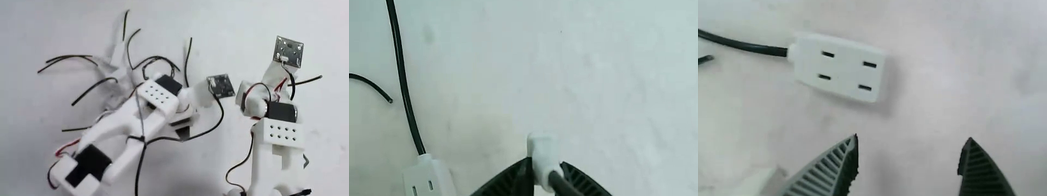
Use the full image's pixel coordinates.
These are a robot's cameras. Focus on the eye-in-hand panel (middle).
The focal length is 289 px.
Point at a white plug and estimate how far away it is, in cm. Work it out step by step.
Pixel: (541, 148)
Edges: (532, 164), (558, 159)
Span in the image = √((558 - 532)² + (164 - 159)²) = 26 px
Real span ≈ 1.2 cm
Distance = focal length × real span / span in the image = 289 × 1.2 / 26 = 13.3 cm
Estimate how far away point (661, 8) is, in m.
0.218
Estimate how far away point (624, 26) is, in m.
0.220
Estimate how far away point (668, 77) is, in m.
0.212
